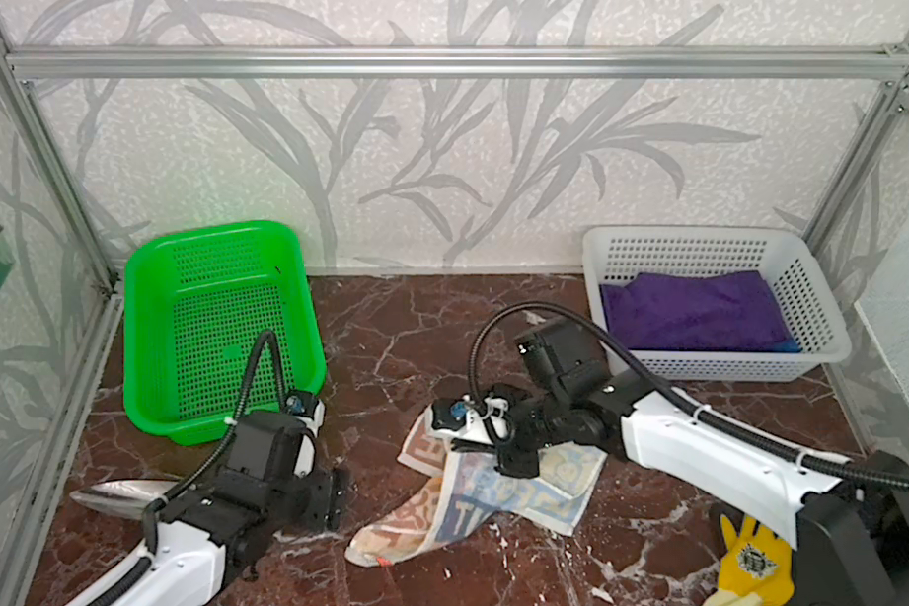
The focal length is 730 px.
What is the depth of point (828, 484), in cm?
50.4
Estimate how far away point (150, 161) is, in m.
1.11
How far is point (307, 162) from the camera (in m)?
1.12
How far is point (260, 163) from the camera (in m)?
1.12
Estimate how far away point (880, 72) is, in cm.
97.3
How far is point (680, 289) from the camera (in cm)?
116.9
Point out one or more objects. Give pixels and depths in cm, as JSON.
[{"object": "purple towel", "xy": [730, 308], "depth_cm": 115.2}, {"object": "white plastic basket", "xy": [780, 253], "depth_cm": 117.1}]
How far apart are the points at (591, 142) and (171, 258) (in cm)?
68.5
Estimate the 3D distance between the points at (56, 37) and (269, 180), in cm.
34.0
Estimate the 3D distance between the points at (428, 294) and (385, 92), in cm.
33.9
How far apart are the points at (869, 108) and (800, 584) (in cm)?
82.3
